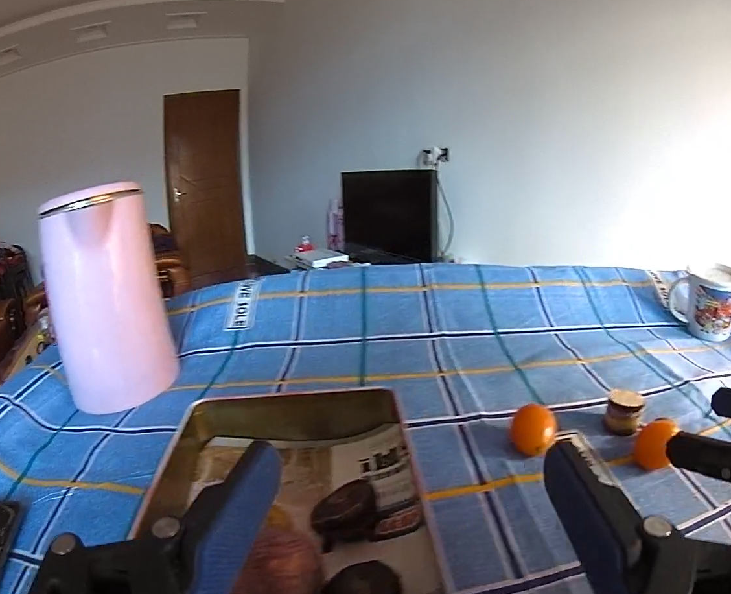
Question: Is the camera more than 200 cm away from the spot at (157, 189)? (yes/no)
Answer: Yes

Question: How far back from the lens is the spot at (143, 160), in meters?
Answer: 3.497 m

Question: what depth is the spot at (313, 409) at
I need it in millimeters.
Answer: 271 mm

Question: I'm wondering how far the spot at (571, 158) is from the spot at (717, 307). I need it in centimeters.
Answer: 105.5 cm

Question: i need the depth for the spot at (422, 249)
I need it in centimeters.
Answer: 179.0 cm

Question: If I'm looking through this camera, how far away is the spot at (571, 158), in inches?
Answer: 49.3 in

